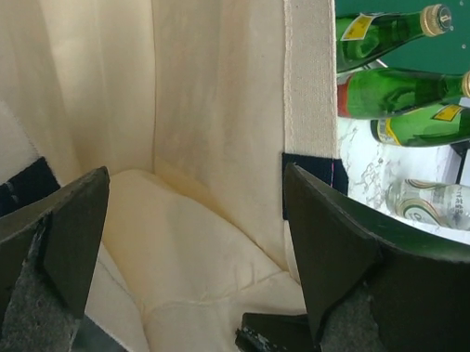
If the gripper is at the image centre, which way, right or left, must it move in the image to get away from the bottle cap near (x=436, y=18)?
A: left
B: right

A

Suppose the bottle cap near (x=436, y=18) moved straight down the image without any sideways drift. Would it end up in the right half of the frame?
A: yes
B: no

A

